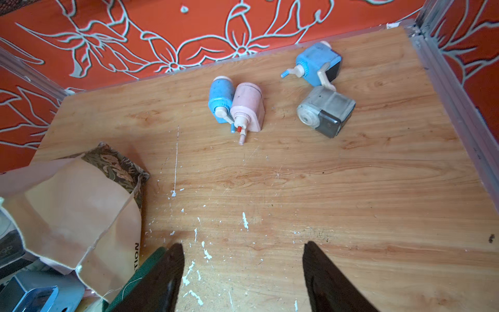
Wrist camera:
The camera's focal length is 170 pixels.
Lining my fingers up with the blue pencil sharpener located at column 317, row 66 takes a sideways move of 148 mm to the right.
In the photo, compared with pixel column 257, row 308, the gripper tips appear higher.
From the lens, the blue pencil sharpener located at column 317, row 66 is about 360 mm away.
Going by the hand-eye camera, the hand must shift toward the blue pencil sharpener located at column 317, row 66 up.
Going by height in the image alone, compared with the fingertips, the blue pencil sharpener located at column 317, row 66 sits higher.
